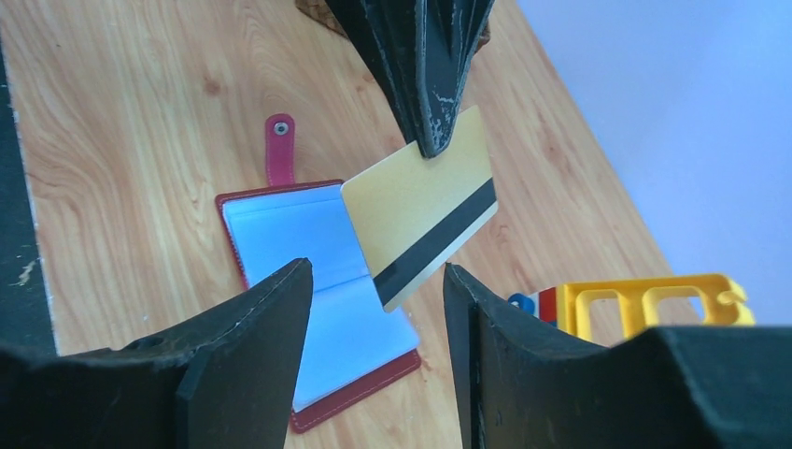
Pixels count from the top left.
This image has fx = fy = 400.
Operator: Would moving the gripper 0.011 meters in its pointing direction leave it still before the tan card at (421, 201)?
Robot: Yes.
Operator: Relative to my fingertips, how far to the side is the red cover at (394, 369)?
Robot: Right by 0.008 meters.
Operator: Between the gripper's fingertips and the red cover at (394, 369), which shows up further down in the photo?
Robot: The red cover at (394, 369).
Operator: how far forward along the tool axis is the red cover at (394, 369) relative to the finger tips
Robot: 0.019 meters.
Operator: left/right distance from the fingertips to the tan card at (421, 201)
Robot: Right by 0.017 meters.
